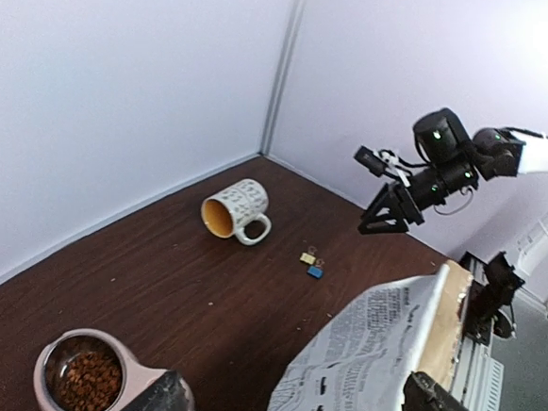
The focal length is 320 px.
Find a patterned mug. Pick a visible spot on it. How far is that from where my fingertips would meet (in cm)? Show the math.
Where the fingertips would meet: at (295, 392), depth ~ 9.3 cm
Patterned mug: at (239, 205), depth ~ 60.5 cm
Forward = object depth - fingertip depth = 60.5 - 9.3 = 51.2 cm
Right of the fingertips ~ -10.4 cm
Down from the fingertips ~ -9.5 cm
Straight-line distance = sqrt(forward**2 + right**2 + down**2) = sqrt(51.2**2 + (-10.4)**2 + (-9.5)**2) = 53.1 cm
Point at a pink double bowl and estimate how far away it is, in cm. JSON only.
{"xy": [74, 342], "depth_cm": 33.8}
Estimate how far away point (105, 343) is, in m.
0.350
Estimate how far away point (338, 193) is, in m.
0.936
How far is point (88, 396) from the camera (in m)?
0.299
